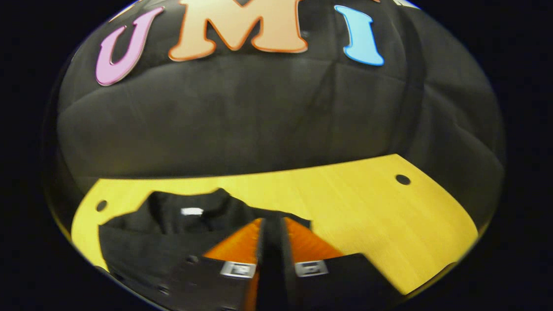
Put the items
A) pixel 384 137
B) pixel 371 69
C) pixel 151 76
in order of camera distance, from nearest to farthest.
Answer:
pixel 151 76 → pixel 371 69 → pixel 384 137

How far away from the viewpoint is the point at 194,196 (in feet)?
0.96

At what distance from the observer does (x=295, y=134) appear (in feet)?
1.30

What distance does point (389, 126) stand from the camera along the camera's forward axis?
0.45 meters

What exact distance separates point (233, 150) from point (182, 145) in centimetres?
13.4

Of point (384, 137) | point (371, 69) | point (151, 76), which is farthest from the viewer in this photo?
point (384, 137)

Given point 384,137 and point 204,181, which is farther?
point 384,137

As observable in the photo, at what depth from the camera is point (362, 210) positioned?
25.7 centimetres

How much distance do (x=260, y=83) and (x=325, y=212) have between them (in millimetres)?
336

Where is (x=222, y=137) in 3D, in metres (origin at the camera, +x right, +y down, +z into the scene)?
(-0.131, -0.051, 0.360)

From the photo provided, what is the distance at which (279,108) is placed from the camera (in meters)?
0.36

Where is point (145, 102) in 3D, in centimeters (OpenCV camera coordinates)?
(-32.6, -15.0, 26.4)

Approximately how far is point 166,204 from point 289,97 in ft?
1.29

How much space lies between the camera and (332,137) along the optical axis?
422 mm

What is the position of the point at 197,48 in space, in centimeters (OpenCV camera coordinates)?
(-17.8, -27.6, 24.0)

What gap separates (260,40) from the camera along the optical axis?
262 millimetres

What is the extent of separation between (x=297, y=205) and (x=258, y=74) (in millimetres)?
327

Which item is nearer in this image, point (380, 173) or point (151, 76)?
point (151, 76)

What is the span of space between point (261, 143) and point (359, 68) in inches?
14.88

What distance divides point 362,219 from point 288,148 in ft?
0.88

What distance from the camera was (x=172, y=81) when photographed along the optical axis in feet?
0.87

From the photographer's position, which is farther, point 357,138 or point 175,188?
point 357,138

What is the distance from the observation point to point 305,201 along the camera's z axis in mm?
296
